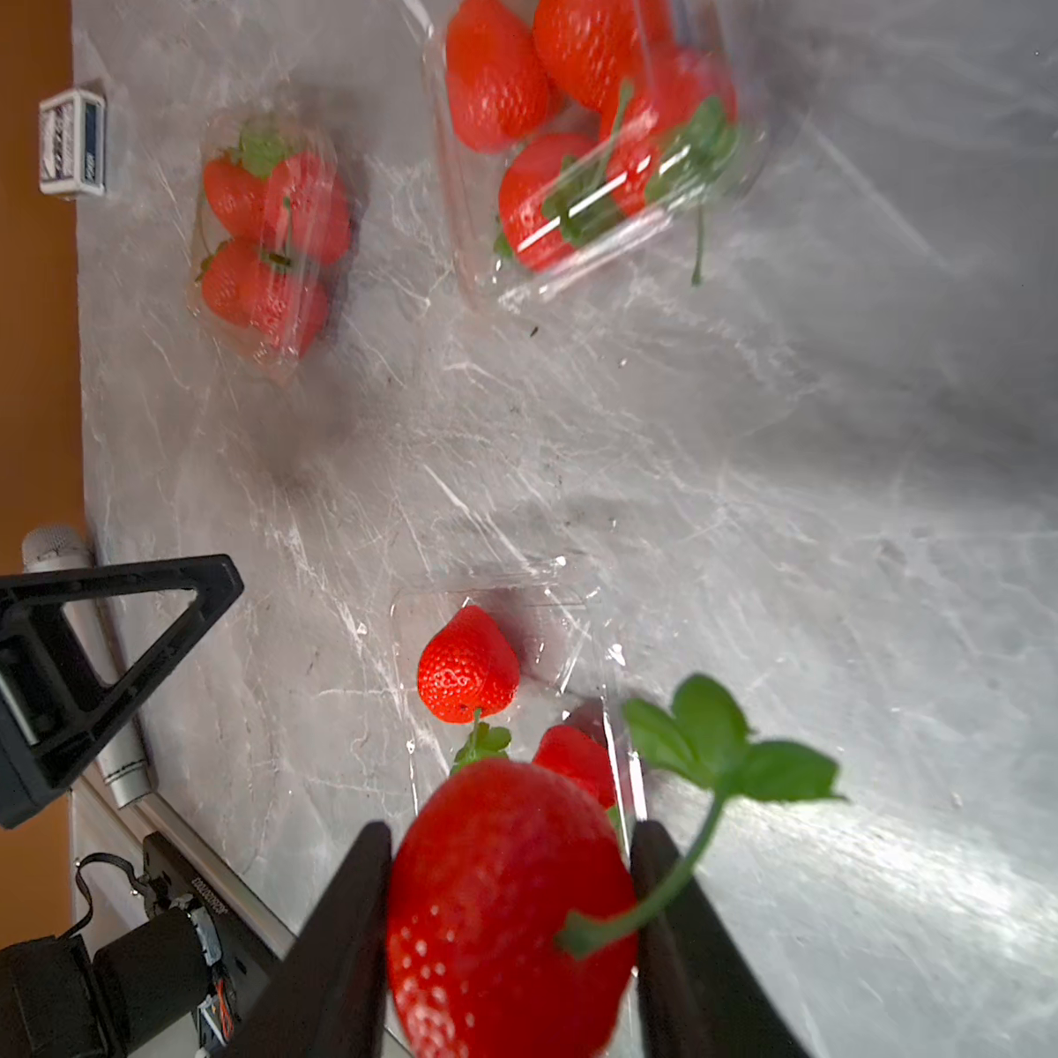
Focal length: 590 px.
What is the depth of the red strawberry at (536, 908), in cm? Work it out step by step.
Real size ≈ 3.0 cm
Opposite edges: (388, 908), (627, 908)
Apparent size = 627 − 388 = 239 px
Depth = focal length × real size / apparent size = 590 × 3.0 / 239 = 7.4 cm
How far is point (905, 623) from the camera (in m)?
0.160
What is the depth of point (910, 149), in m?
0.153
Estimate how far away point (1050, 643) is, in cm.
14.2
